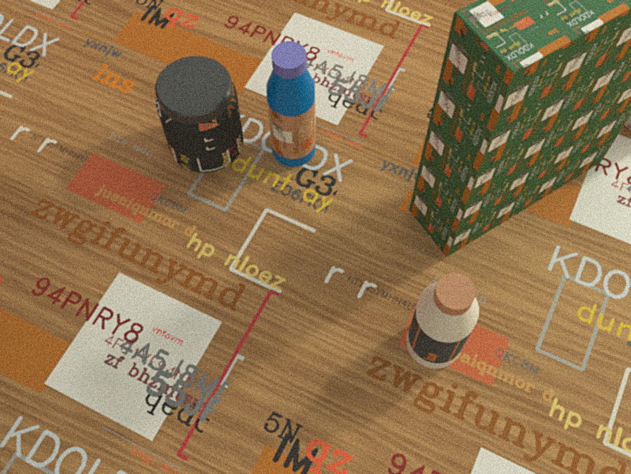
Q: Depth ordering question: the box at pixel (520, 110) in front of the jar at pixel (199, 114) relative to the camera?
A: Yes.
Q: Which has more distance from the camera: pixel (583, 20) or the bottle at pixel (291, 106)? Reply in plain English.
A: The bottle at pixel (291, 106) is more distant.
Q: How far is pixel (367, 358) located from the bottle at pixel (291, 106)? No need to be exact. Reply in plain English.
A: Close to 9 inches.
